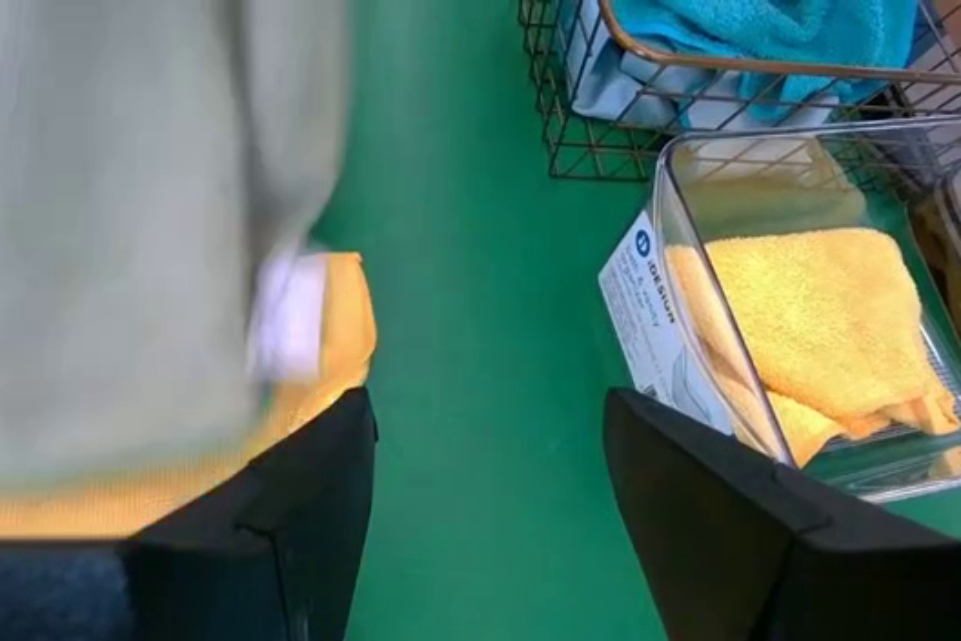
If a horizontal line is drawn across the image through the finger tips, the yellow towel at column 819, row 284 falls above it.
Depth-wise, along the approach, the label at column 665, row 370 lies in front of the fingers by 152 mm.
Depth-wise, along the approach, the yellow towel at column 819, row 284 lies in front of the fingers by 198 mm.
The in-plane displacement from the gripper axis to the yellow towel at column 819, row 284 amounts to 192 mm to the right and 30 mm down.
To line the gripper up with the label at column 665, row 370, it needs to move 97 mm to the right.
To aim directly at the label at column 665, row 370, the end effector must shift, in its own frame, down.
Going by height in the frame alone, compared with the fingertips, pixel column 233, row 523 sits lower.
